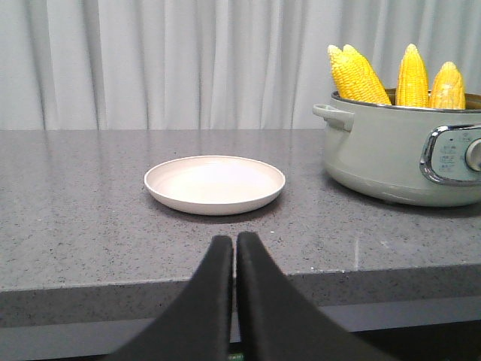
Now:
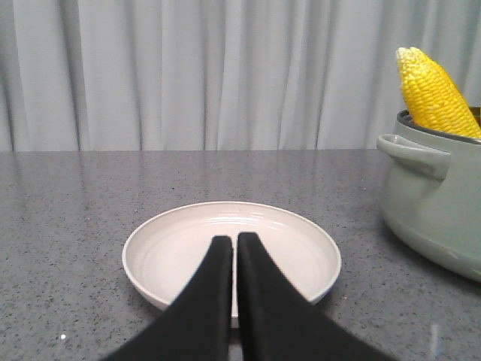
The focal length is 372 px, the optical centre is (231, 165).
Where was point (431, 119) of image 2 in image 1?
[348, 93]
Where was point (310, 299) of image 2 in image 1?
[260, 198]
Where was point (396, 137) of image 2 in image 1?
[327, 106]
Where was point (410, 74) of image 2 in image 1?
[335, 63]
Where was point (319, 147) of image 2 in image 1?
[293, 127]
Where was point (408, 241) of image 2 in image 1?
[334, 176]
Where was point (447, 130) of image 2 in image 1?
[358, 99]
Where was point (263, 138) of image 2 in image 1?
[247, 120]
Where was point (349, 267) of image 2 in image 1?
[294, 193]
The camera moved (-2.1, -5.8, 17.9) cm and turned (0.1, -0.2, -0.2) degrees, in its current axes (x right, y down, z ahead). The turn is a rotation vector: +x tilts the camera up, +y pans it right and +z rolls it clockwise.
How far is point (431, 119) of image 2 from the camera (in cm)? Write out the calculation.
In image 1: (348, 93)
Lens distortion: small
Corrected for the turn = (348, 93) rotated by (-0.1, 0.2, 0.2) degrees = (350, 94)
Shift in x = 350 - 431 = -81 px
Pixels from centre = 350 - 231 = 119 px
Depth = (focal length · move right - pixels from centre · move ahead) / shift = (372 · (-2.1) - 119 · 17.9) / (-81) = (-781.2 - 2130.1) / (-81) = -2911.3 / (-81) = 35.9 cm
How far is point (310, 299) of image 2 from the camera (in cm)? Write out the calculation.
In image 1: (260, 198)
Lens distortion: small
Corrected for the turn = (260, 198) rotated by (-0.1, 0.2, 0.2) degrees = (261, 199)
Shift in y = 199 - 299 = -100 px
Pixels from centre = 199 - 165 = 34 px
Depth = (focal length · move down - pixels from centre · move ahead) / shift = (372 · (-5.8) - 34 · 17.9) / (-100) = (-2157.6 - 608.6) / (-100) = -2766.2 / (-100) = 27.7 cm
